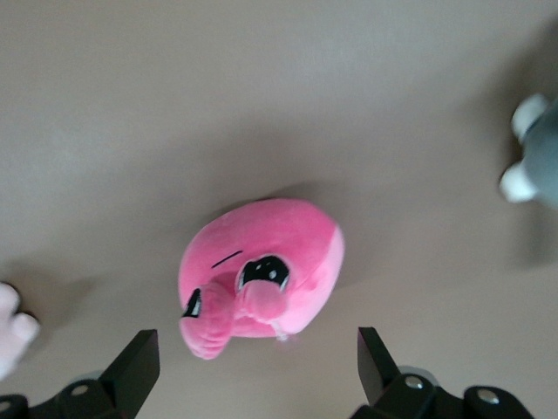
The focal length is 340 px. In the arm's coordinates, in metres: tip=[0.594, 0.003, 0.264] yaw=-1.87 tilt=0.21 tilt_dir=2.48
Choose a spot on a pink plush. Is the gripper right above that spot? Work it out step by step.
Pink plush: pixel (260, 268)
Going straight down, the gripper lands at: (281, 213)
Error right in the image ≈ -0.013 m
Error up in the image ≈ -0.021 m
Image right, in the arm's axes = (cos(yaw), sin(yaw)) = (cos(-1.87), sin(-1.87)) = (-0.295, -0.956)
Image up, in the arm's axes = (-sin(yaw), cos(yaw)) = (0.956, -0.295)
Move = error right * image right + error up * image up = -0.013 * (-0.295, -0.956) + (-0.021) * (0.956, -0.295) = (-0.016, 0.019) m
New position = tip + move = (0.594, 0.003) + (-0.016, 0.019) = (0.578, 0.022) m
Distance to move = sqrt((-0.016)^2 + 0.019^2) = 0.025 m
Lined up (within 0.02 m)? 0.025 >= 0.02, so no
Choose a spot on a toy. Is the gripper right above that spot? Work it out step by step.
Toy: pixel (532, 179)
Going straight down, the gripper lands at: (281, 213)
Error right in the image ≈ 0.267 m
Error up in the image ≈ 0.026 m
Image right, in the arm's axes = (cos(yaw), sin(yaw)) = (cos(-1.87), sin(-1.87)) = (-0.295, -0.956)
Image up, in the arm's axes = (-sin(yaw), cos(yaw)) = (0.956, -0.295)
Move = error right * image right + error up * image up = 0.267 * (-0.295, -0.956) + 0.026 * (0.956, -0.295) = (-0.054, -0.263) m
New position = tip + move = (0.594, 0.003) + (-0.054, -0.263) = (0.540, -0.260) m
Distance to move = sqrt((-0.054)^2 + (-0.263)^2) = 0.268 m
Lined up (within 0.02 m)? 0.268 >= 0.02, so no
